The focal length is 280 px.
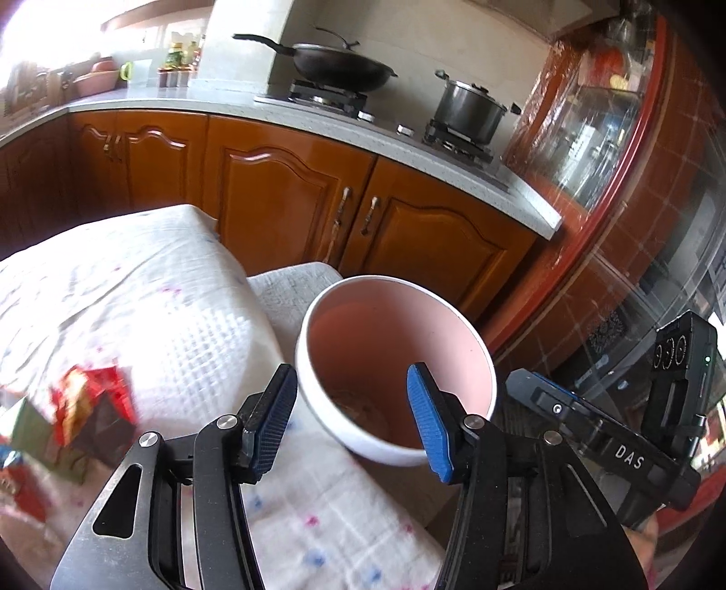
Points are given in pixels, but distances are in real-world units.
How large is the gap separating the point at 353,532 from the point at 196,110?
85.2 cm

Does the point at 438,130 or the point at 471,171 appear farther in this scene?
the point at 438,130

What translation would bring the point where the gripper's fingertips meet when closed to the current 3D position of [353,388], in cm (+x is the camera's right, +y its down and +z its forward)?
(0.6, 9.8, 26.4)

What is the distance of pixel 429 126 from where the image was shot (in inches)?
26.44

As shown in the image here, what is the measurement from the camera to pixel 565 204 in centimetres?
56.9

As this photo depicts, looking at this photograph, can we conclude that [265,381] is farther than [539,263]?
No

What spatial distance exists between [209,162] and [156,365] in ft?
2.134

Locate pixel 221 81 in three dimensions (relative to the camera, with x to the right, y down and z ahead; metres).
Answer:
(-0.458, -0.777, 0.699)

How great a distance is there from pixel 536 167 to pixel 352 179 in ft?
2.318

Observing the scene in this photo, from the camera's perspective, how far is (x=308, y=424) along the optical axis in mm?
188

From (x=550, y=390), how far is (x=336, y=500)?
150 millimetres

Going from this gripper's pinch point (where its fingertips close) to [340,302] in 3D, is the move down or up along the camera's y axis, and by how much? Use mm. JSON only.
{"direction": "up", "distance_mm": 29}

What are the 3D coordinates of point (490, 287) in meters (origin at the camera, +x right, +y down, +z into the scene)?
(0.387, -0.030, 0.700)

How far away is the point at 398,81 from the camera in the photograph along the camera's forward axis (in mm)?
817

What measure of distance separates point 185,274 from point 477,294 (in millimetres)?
708

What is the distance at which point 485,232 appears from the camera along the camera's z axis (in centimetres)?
60.5

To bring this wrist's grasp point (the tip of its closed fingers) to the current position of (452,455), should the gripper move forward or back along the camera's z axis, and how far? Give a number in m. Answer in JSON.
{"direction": "back", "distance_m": 0.063}

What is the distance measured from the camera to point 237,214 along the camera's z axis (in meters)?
0.716

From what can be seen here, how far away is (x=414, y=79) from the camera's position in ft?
2.621

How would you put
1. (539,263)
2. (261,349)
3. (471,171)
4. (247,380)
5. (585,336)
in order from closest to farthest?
(247,380), (261,349), (585,336), (471,171), (539,263)

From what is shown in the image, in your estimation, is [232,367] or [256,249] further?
[256,249]

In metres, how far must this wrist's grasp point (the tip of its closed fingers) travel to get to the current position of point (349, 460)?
0.096

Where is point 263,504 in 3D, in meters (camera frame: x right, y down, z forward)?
(-0.054, 0.132, 0.137)

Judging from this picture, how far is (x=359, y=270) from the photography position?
2.495 feet

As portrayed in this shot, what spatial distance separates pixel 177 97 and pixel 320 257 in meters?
0.661

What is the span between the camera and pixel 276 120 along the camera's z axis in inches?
20.46

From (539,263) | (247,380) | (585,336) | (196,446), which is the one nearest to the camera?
(196,446)
